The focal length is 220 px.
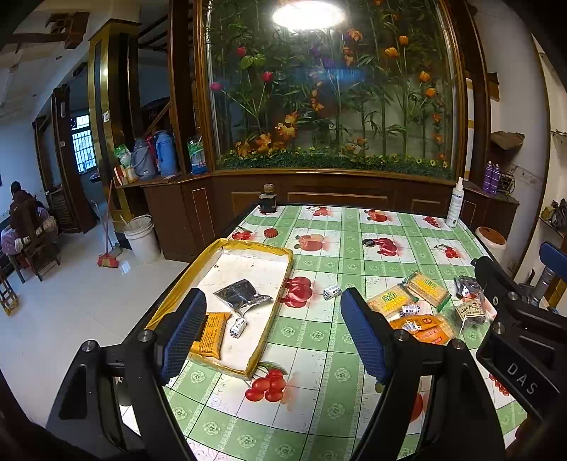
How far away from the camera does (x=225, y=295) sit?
15.60 inches

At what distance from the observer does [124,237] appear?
2.05 metres

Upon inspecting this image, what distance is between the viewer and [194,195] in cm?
154.3

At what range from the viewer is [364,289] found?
0.40 meters

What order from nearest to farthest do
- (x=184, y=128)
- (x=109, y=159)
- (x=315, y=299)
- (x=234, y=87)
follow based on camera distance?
(x=315, y=299)
(x=234, y=87)
(x=184, y=128)
(x=109, y=159)

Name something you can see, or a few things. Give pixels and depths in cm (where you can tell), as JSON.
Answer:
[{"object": "silver foil pouch", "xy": [243, 294], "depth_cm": 38.4}, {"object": "glass-fronted flower display", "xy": [330, 89]}, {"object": "yellow-rimmed tray", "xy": [248, 245], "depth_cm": 51.3}, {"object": "small white candy", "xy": [238, 326], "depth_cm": 32.8}, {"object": "orange packet", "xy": [212, 333], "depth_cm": 31.6}]

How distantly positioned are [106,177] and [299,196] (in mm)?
1952

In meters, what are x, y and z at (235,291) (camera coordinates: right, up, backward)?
(-0.069, -0.111, -0.397)

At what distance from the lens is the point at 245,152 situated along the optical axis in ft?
4.80

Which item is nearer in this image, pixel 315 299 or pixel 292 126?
pixel 315 299

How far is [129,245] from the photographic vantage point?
2.08 meters

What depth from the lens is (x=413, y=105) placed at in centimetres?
103.3

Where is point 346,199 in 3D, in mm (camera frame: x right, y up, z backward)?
(488, 217, -1383)

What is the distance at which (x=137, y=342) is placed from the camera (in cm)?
6.6

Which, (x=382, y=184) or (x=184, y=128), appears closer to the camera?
(x=382, y=184)

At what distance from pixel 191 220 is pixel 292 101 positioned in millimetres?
1129

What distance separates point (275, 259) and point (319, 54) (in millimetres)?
1314

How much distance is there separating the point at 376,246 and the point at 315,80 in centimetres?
114.5
